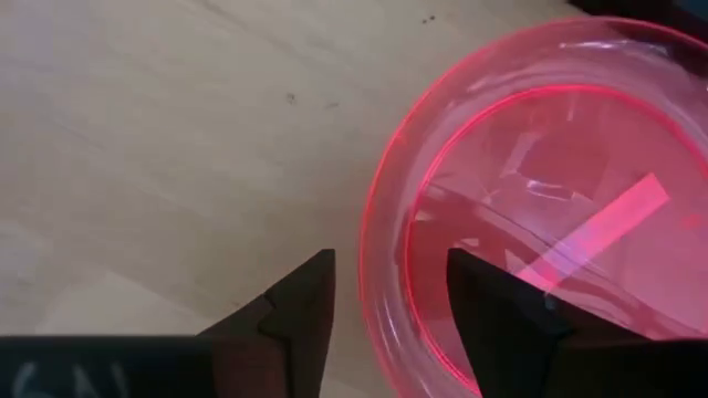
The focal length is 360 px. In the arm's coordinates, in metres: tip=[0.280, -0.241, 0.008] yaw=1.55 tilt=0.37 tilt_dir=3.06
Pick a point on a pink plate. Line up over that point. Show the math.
Pink plate: at (553, 210)
Going straight down, the gripper lands at: (386, 256)
Offset right in the image: about 0.055 m
Offset up in the image: about 0.015 m
Image right, in the arm's axes = (cos(yaw), sin(yaw)) = (cos(1.55), sin(1.55)) = (0.021, 1.000)
Image up, in the arm's axes = (-sin(yaw), cos(yaw)) = (-1.000, 0.021)
Move = offset right * image right + offset up * image up = 0.055 * (0.021, 1.000) + 0.015 * (-1.000, 0.021) = (-0.014, 0.055) m
Target = tip + move = (0.280, -0.241) + (-0.014, 0.055) = (0.266, -0.186) m
Distance to move = sqrt((-0.014)^2 + 0.055^2) = 0.057 m
Lined up before the move (within 0.02 m)? 0.057 >= 0.02, so no
